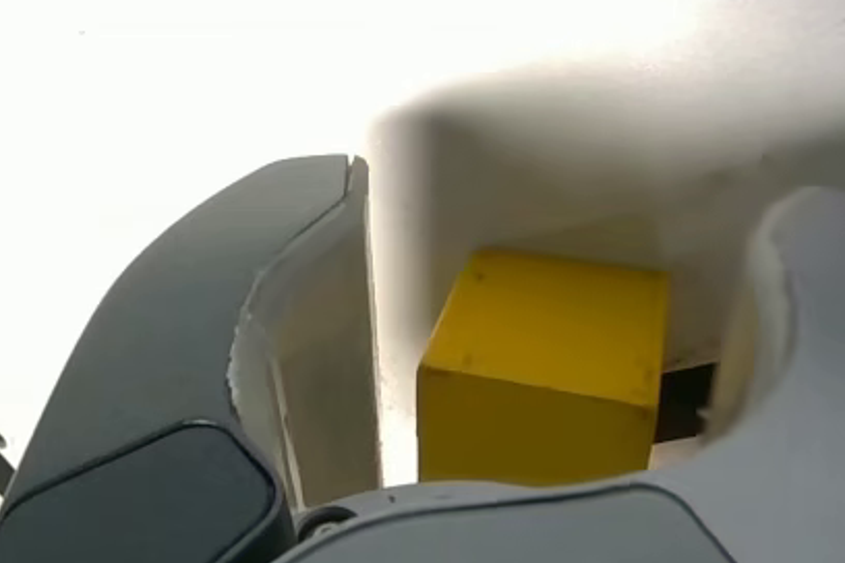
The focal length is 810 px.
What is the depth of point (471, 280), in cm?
16.2
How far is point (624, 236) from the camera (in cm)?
15.9
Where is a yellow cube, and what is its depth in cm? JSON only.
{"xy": [539, 365], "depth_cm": 13.9}
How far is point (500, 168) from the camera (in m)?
0.160
